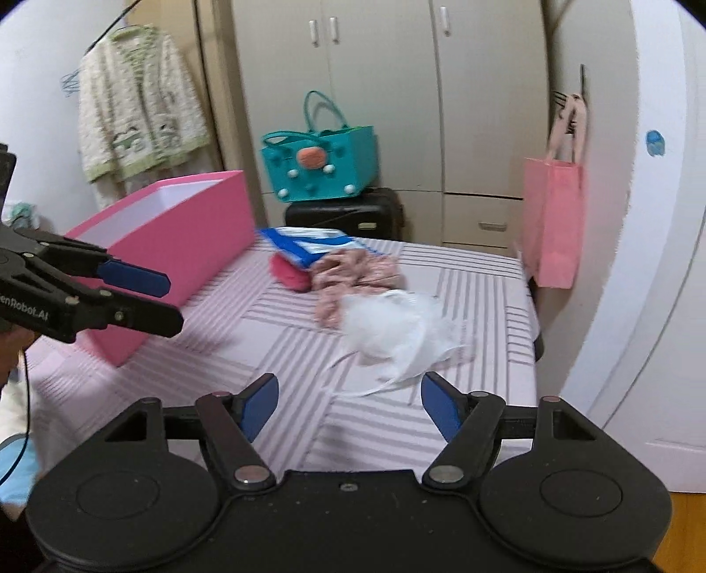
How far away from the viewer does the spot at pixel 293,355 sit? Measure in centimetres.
26.6 centimetres
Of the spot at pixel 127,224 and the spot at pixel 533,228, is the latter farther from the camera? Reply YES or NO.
YES
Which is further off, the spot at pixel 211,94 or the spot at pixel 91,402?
the spot at pixel 211,94
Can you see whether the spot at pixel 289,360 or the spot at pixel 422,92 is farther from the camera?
the spot at pixel 422,92
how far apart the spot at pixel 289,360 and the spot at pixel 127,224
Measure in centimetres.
39.5 centimetres
